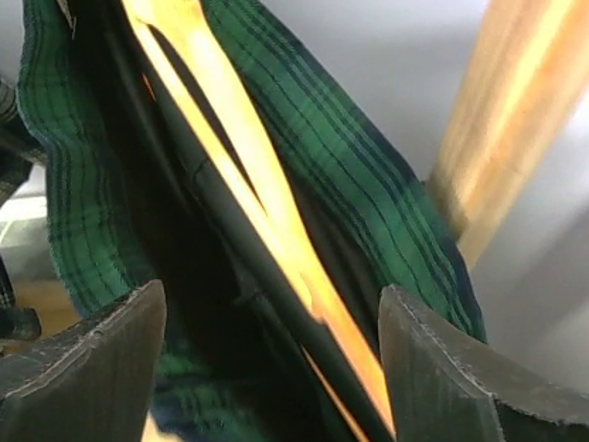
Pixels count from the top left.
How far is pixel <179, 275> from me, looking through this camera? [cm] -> about 28 cm
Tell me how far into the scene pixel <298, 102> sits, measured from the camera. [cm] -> about 27 cm
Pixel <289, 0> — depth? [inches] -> about 18 in
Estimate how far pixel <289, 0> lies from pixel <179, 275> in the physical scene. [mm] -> about 271 mm
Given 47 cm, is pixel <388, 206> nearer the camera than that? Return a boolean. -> true
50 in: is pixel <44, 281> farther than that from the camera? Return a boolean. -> false
